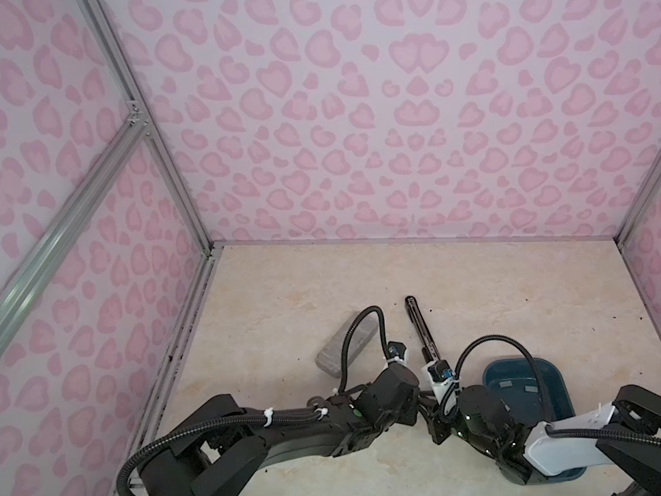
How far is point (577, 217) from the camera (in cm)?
122.6
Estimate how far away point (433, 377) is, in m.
0.777
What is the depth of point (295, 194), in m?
1.148
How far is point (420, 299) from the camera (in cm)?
111.9
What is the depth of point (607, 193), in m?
1.159
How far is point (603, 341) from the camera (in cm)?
102.8
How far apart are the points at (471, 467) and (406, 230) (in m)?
0.657
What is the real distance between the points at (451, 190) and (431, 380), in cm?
55.8
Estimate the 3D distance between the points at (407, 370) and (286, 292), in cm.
51.3
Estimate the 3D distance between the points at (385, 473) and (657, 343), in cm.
70.4
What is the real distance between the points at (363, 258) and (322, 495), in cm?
60.1
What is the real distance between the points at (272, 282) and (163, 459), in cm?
71.4
